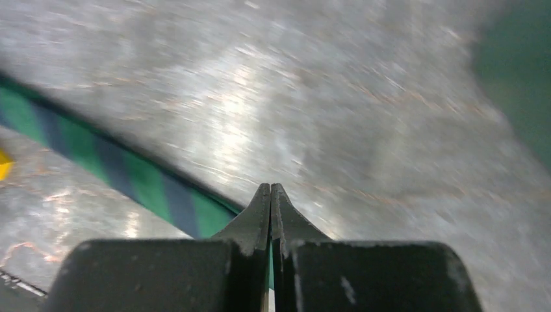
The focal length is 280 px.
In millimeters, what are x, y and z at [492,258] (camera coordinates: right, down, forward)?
(130, 61, 166)

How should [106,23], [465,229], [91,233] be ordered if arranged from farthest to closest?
1. [91,233]
2. [106,23]
3. [465,229]

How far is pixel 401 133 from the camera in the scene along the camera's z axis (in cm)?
16.1

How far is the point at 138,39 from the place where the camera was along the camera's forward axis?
18.6cm

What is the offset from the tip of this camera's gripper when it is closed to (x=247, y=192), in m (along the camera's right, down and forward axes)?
(-0.017, 0.008, 0.046)

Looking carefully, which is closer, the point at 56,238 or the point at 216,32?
the point at 216,32

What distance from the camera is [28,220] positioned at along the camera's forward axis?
0.26 metres

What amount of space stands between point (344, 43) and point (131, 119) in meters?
0.15

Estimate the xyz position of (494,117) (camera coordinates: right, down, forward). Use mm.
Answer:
(117, -21, 147)

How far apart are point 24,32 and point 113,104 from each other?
0.09 m

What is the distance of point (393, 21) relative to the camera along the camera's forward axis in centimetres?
14.8

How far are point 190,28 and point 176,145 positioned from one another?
0.08 metres

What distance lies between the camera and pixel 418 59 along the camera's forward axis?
0.15 m

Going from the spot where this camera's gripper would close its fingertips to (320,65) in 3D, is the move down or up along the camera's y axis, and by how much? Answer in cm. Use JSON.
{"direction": "up", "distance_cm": 6.9}

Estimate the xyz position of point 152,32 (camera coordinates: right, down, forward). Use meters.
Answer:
(-0.080, -0.082, 0.182)

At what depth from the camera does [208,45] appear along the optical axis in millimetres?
175

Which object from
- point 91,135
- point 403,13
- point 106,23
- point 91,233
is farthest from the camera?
point 91,233

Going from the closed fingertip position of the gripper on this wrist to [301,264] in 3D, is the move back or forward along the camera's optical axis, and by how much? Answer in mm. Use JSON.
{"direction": "back", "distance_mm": 117}

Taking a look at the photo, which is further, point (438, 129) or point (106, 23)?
point (106, 23)

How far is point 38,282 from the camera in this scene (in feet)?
0.93

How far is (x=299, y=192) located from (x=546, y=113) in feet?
0.45

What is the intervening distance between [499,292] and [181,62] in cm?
24.6

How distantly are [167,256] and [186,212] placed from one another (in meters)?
0.18

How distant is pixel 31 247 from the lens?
27.1cm

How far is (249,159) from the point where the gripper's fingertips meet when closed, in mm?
44

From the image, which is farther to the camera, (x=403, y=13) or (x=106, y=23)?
(x=106, y=23)

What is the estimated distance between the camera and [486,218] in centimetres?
16.1
